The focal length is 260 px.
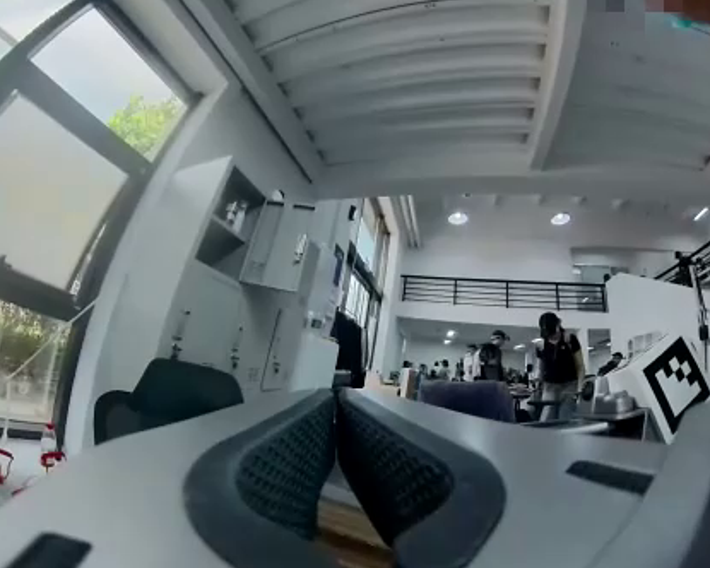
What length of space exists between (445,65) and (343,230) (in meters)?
2.31

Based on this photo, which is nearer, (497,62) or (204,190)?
(204,190)

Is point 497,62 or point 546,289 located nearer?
point 497,62

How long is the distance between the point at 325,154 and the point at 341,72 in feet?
2.93

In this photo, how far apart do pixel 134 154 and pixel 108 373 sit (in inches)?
45.66

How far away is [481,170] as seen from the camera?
194.9cm

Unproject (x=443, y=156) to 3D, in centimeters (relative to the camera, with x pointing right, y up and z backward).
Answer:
(80.3, 111.9, -209.0)

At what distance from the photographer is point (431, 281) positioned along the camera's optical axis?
5.93m

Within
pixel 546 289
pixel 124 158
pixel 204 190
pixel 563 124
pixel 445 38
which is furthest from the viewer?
pixel 546 289

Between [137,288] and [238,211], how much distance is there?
57.4 cm

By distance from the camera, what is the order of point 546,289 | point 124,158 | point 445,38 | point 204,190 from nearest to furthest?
point 204,190
point 124,158
point 445,38
point 546,289

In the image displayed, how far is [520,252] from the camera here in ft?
18.65

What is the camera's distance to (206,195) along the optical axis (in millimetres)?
886

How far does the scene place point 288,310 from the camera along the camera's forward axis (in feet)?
4.76

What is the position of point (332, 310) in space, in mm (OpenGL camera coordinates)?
(-280, -339, -3272)

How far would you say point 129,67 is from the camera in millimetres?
907

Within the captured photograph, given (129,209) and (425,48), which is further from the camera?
(425,48)

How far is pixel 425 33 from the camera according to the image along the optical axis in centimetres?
114.9

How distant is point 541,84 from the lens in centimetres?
124.3

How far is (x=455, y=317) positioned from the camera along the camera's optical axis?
572.7 cm

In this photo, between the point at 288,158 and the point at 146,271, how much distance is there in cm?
164.1

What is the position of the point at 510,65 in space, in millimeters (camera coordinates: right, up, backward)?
(1045, 1391, -1224)

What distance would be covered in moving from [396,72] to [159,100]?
160.7 centimetres
